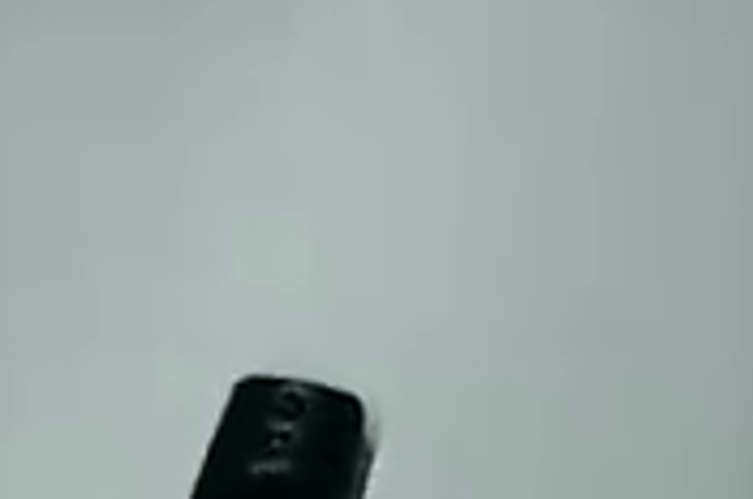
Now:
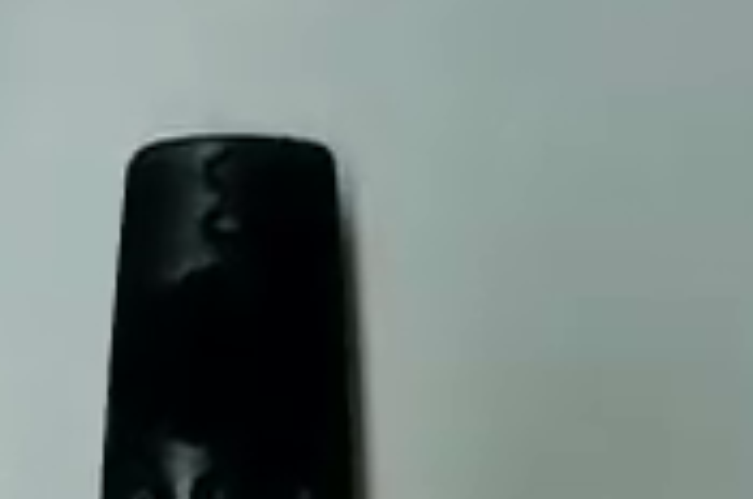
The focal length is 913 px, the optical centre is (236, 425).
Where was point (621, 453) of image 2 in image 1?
out of view
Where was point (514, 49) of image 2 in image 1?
[658, 312]
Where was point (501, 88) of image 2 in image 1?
[644, 344]
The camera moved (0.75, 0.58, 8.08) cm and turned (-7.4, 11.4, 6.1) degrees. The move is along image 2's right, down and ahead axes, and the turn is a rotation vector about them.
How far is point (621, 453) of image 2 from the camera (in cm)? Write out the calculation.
Same point in image 1: out of view, so can't triangulate
Estimated depth ≈ 15.1 cm
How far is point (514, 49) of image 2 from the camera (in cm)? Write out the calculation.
Same point in image 1: (658, 312)
Lens distortion: too large to triangulate
Estimated depth ≈ 18.7 cm
